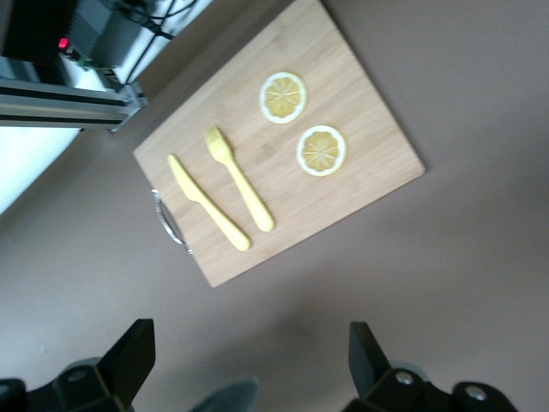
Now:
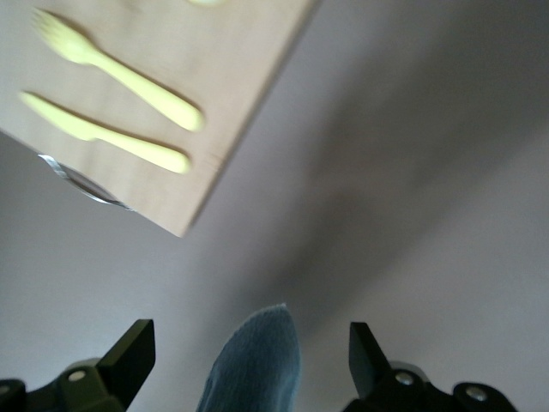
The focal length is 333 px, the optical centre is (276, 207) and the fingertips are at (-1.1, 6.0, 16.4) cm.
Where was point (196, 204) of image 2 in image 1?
[237, 273]
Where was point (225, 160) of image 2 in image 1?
[271, 257]
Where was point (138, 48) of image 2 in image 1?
[258, 171]
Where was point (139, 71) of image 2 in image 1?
[250, 183]
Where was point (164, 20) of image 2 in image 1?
[282, 167]
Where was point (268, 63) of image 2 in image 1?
[329, 221]
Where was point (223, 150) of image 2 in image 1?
[275, 252]
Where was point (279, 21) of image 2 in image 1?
[347, 205]
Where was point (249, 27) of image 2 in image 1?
[328, 197]
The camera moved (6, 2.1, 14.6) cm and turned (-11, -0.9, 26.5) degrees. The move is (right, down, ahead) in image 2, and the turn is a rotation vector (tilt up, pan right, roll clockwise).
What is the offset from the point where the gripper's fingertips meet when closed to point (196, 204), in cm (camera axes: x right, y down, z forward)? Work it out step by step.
In image 1: (237, 273)
Lens distortion: small
With the camera's turn undone = (237, 273) rotated by (11, 0.9, -26.5) degrees = (261, 219)
Disparity in x = 261 - 196 = 65 px
Pixels from centre = 261 - 276 = -15 px
Depth = (focal length × move right - pixels from centre × move ahead) / disparity = (333 × 6 - (-15) × 14.6) / 65 = (1998 - (-219)) / 65 = 2217 / 65 = 34.1 cm
Right of the camera = (x - centre x) × depth / focal length = (196 - 276) × 34.1 / 333 = -8.2 cm
Down from the camera = (y - centre y) × depth / focal length = (204 - 207) × 34.1 / 333 = -0.3 cm
Offset = (right, down, depth) - fingertips = (-8.2, -0.3, 34.1) - (-1.1, 6.0, 16.4) = (-7.1, -6.3, 17.7) cm
Between the fingers? no
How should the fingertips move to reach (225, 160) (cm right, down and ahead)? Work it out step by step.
In image 1: (271, 257)
Lens distortion: small
With the camera's turn undone = (271, 257) rotated by (11, 0.9, -26.5) degrees = (284, 191)
Disparity in x = 284 - 225 = 59 px
Pixels from centre = 284 - 276 = 8 px
Depth = (focal length × move right - pixels from centre × move ahead) / disparity = (333 × 6 - 8 × 14.6) / 59 = (1998 - 116.8) / 59 = 1881.2 / 59 = 31.9 cm
Right of the camera = (x - centre x) × depth / focal length = (225 - 276) × 31.9 / 333 = -4.9 cm
Down from the camera = (y - centre y) × depth / focal length = (160 - 207) × 31.9 / 333 = -4.5 cm
Offset = (right, down, depth) - fingertips = (-4.9, -4.5, 31.9) - (-1.1, 6.0, 16.4) = (-3.8, -10.5, 15.5) cm
Between the fingers? no
